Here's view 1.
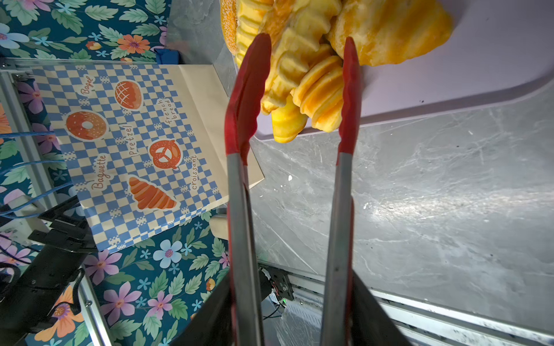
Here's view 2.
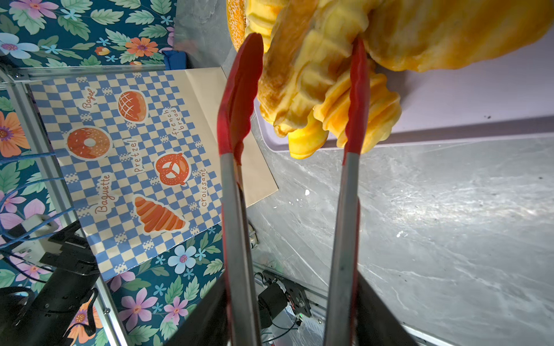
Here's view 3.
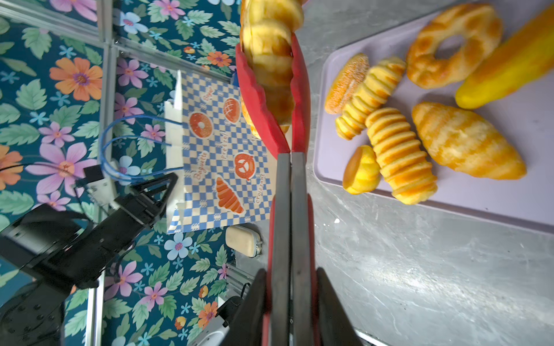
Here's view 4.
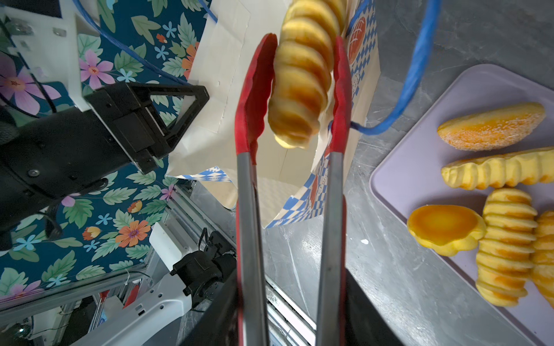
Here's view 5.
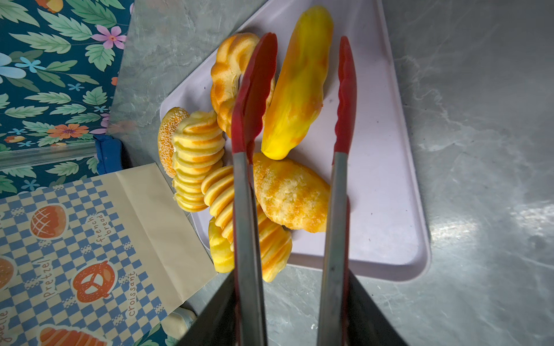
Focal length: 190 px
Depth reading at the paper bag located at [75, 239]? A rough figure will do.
31 centimetres

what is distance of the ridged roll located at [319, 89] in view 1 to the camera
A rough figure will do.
20 centimetres

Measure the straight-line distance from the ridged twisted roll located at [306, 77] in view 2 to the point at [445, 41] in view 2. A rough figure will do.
9 centimetres

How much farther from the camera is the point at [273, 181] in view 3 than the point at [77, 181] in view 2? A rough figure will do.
18 centimetres

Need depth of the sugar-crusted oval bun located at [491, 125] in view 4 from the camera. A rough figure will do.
26 centimetres

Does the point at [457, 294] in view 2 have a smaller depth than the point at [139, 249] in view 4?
yes

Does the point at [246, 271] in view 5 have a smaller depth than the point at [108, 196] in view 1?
yes

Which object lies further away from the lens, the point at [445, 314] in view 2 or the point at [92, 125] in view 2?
the point at [92, 125] in view 2

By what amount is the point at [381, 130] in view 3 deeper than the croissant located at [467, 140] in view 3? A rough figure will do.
7 centimetres

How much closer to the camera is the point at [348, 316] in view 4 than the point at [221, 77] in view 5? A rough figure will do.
15 centimetres

